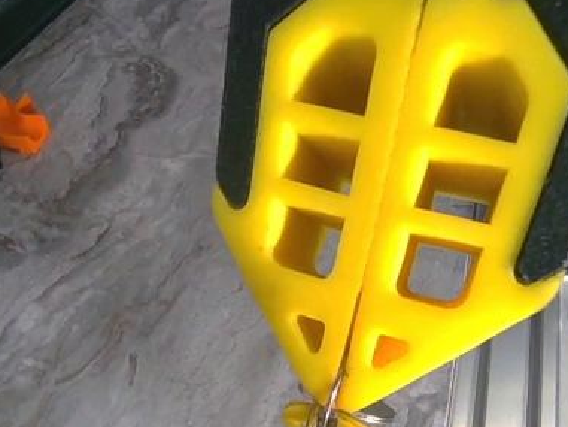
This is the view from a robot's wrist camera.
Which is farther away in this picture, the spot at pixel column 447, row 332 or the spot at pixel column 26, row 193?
spot at pixel column 26, row 193
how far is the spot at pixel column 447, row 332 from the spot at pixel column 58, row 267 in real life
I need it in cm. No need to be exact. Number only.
40
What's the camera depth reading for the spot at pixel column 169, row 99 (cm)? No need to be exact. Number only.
56
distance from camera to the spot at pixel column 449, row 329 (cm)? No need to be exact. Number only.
8
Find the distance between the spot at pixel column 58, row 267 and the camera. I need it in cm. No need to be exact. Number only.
43
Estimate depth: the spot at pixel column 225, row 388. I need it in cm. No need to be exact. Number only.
35
